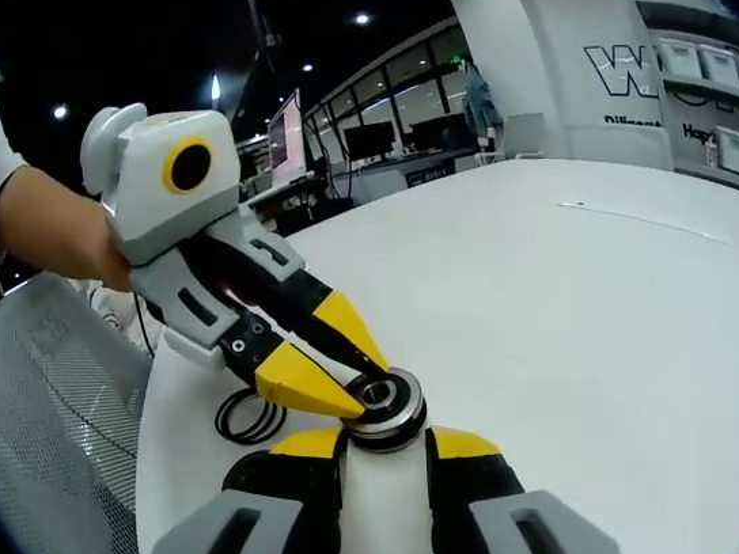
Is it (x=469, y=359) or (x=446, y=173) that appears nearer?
(x=469, y=359)

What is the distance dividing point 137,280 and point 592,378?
9.35 inches

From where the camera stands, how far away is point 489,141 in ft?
6.674

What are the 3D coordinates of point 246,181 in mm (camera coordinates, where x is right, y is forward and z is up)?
(-1475, 3110, 1166)

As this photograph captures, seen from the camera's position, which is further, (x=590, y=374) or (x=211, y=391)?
(x=211, y=391)

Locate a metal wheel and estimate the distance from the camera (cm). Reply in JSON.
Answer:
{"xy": [389, 406], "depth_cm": 12.2}

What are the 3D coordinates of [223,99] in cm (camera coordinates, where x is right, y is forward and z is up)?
(-51.3, 77.6, 63.1)

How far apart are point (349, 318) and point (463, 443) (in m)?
0.083

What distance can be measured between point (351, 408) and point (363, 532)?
0.189 feet

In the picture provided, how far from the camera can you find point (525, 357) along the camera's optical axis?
144 millimetres

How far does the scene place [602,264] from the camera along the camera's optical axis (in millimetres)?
198

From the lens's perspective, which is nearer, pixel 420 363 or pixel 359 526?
pixel 359 526

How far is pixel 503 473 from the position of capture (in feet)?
0.212

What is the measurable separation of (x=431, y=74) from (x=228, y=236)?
3.828 meters

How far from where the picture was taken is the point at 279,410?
0.162 meters

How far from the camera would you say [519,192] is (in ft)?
1.555

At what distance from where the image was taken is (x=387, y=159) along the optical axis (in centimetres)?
230.8

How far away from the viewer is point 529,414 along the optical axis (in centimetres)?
11.0
